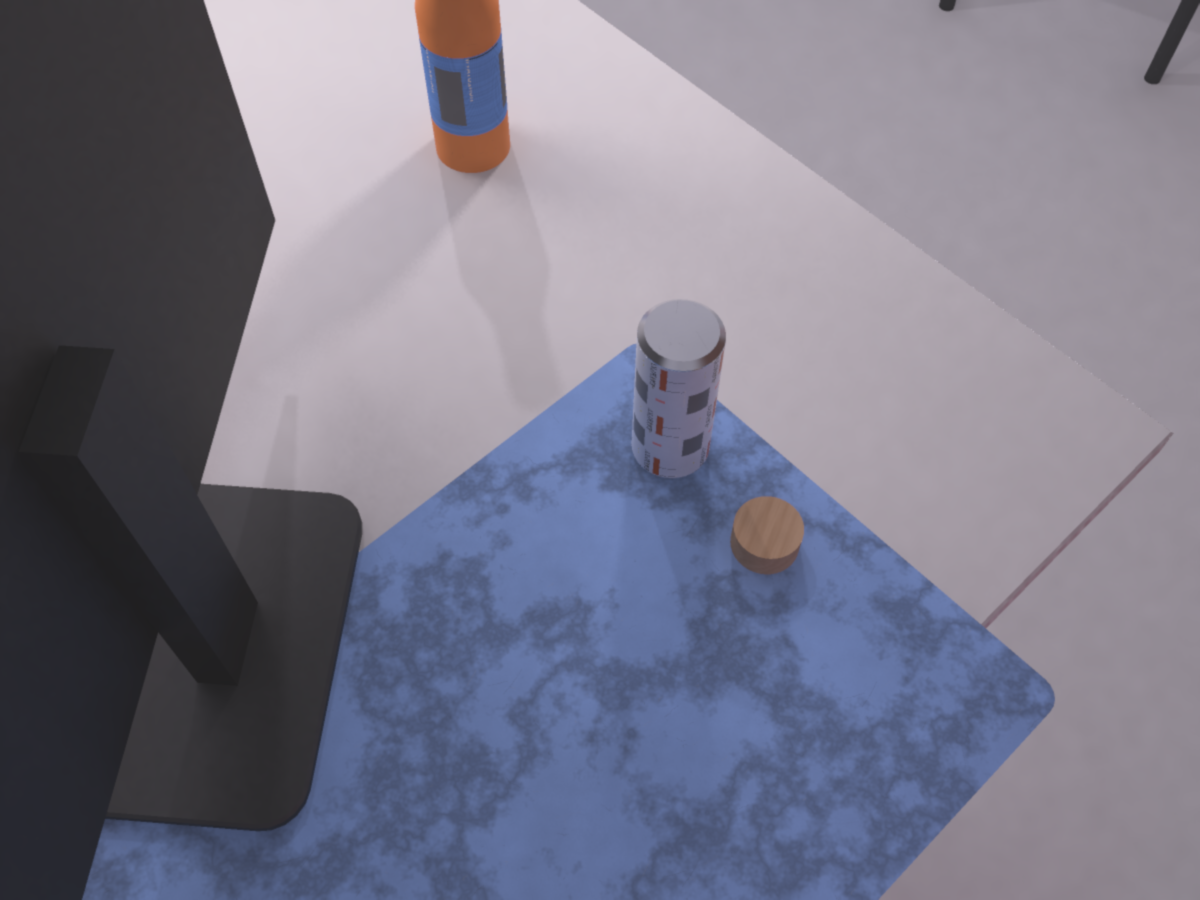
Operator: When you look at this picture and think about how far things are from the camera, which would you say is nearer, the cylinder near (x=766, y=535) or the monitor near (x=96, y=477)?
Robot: monitor
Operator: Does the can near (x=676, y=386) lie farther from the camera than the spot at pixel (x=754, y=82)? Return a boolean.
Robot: false
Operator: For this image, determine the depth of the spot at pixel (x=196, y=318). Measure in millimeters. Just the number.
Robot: 707
